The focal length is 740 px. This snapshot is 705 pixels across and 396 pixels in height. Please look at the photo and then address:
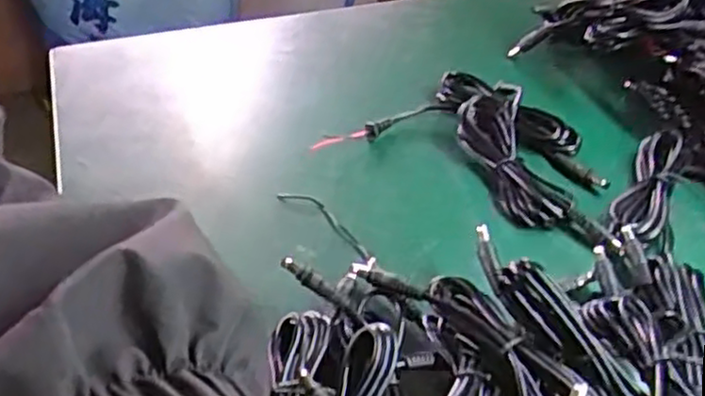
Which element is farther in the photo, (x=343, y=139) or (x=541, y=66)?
(x=541, y=66)

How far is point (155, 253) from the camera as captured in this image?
211 millimetres

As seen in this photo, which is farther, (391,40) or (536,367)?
(391,40)

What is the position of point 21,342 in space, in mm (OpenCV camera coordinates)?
(-80, 35, 178)

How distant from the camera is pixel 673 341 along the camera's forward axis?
314 mm

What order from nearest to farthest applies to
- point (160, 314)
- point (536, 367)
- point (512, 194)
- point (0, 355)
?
point (0, 355)
point (160, 314)
point (536, 367)
point (512, 194)

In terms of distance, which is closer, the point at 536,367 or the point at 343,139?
the point at 536,367

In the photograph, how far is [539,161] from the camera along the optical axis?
0.455 meters

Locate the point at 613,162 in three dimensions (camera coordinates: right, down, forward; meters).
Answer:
(0.162, -0.022, 0.457)

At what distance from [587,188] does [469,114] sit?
3.41 inches

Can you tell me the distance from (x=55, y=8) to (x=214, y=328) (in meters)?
1.485

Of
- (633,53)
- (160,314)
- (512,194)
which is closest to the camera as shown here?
(160,314)

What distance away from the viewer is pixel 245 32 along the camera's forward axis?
570 mm

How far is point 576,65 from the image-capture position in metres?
0.559

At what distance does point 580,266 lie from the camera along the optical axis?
38.0cm

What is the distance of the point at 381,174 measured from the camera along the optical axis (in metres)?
0.457

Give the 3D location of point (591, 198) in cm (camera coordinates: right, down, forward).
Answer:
(13.9, 0.0, 42.9)

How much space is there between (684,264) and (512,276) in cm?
11.3

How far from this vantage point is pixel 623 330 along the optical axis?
1.070ft

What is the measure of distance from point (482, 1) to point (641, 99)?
16.4cm

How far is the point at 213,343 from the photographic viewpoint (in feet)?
0.687

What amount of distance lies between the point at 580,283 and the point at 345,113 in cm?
20.4

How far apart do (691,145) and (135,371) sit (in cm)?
38.5
